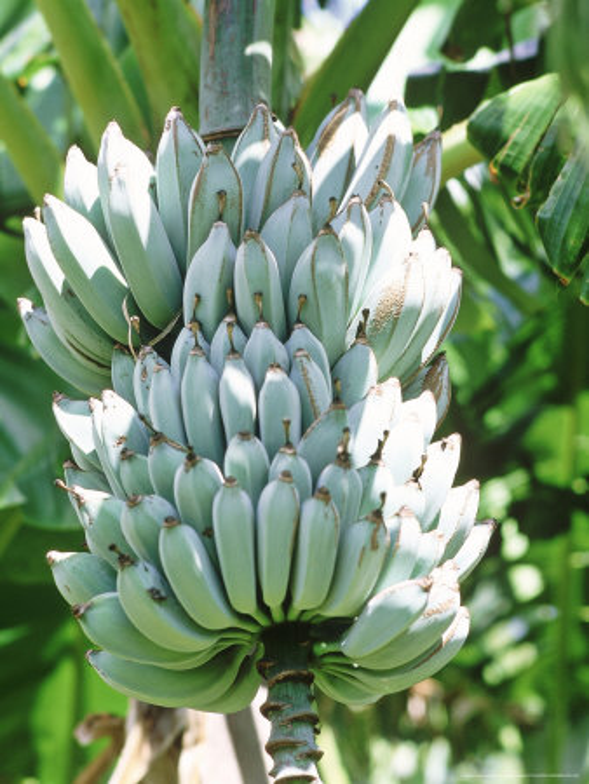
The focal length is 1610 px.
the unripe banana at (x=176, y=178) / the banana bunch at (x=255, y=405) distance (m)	0.21
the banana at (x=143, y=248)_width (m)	0.04
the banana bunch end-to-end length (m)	0.42
